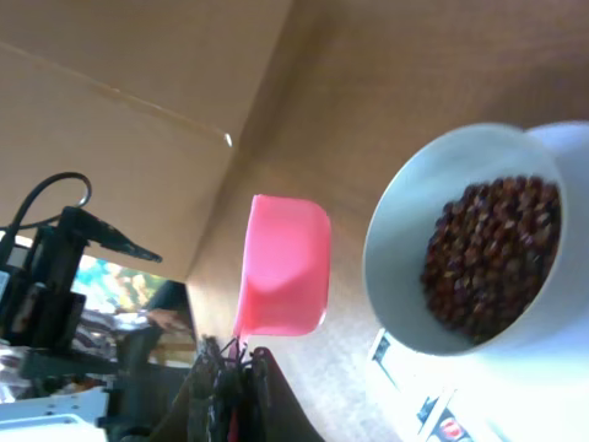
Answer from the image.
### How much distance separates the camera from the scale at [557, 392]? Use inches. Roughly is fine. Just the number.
7

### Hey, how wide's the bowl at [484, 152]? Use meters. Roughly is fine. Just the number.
0.12

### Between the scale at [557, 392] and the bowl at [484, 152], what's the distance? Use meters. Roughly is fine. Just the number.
0.12

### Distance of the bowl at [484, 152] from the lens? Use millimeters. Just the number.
213

